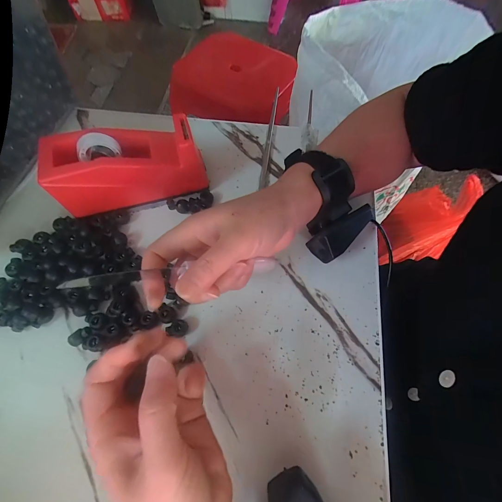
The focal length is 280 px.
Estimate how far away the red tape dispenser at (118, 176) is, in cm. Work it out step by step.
Edge pixels: (37, 181), (199, 149)
True size ~ 17.3 cm
Apparent size = sqrt((199 - 37)**2 + (181 - 149)**2) = 165 px
Distance = focal length * true size / apparent size = 280 * 17.3 / 165 = 29.4 cm
